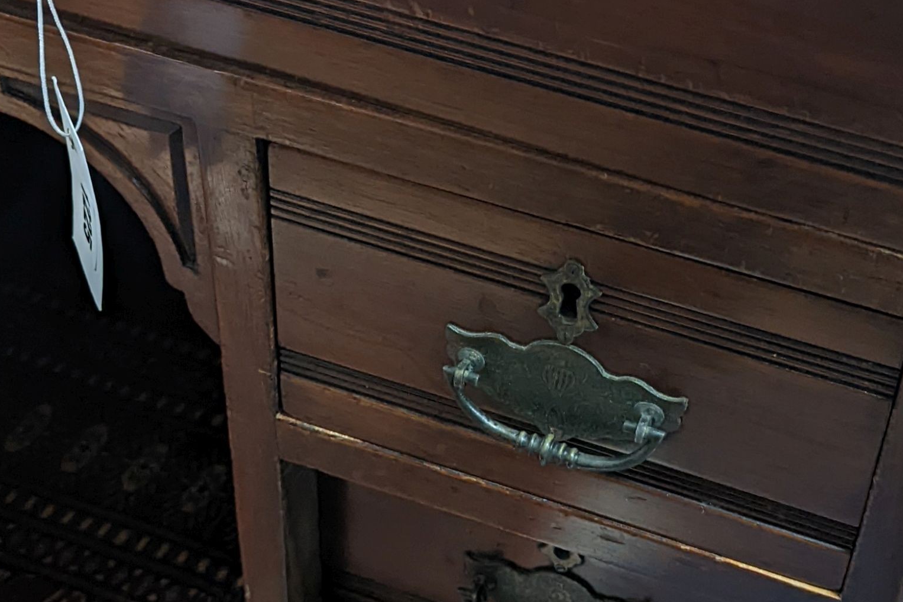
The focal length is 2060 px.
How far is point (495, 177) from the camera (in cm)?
73.6
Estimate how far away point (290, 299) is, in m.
0.82
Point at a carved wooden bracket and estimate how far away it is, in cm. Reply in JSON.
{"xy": [132, 172], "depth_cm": 80.9}
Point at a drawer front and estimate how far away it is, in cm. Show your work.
Pixel: (644, 333)
Endpoints: (276, 257), (874, 455)
Size in pixels = sqrt((874 - 276)**2 + (455 - 257)**2) = 630 px
True size ~ 23.8 cm
Distance from the camera = focal length * true size / size in pixels = 2060 * 23.8 / 630 = 77.8 cm
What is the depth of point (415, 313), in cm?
80.0
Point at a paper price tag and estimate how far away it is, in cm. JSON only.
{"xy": [60, 99], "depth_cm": 79.2}
